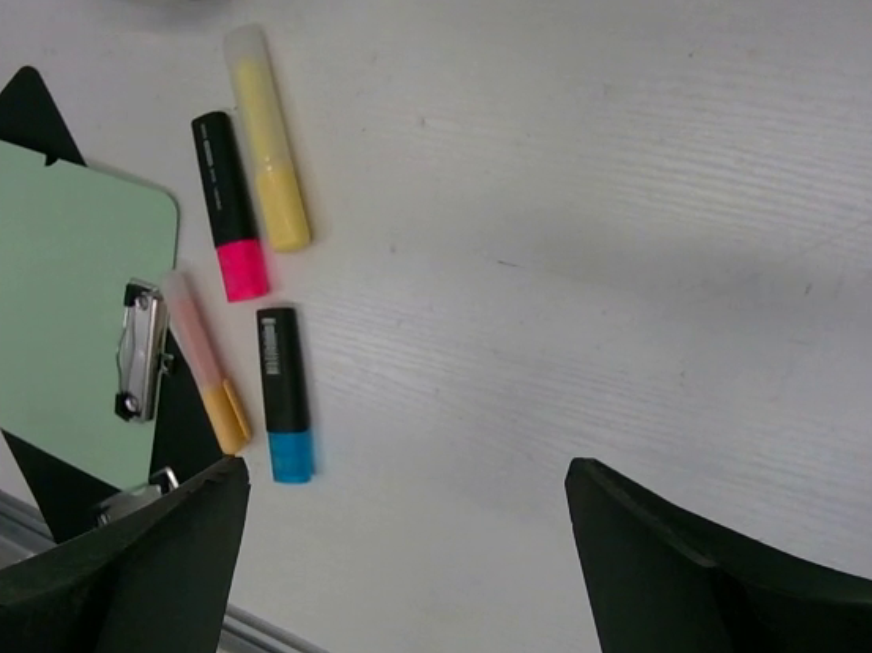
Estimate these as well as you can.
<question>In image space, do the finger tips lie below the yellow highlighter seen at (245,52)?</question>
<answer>yes</answer>
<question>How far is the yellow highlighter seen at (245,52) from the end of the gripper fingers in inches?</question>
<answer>11.0</answer>
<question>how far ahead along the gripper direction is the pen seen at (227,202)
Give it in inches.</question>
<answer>8.8</answer>
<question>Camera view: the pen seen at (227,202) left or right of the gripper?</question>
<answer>left</answer>
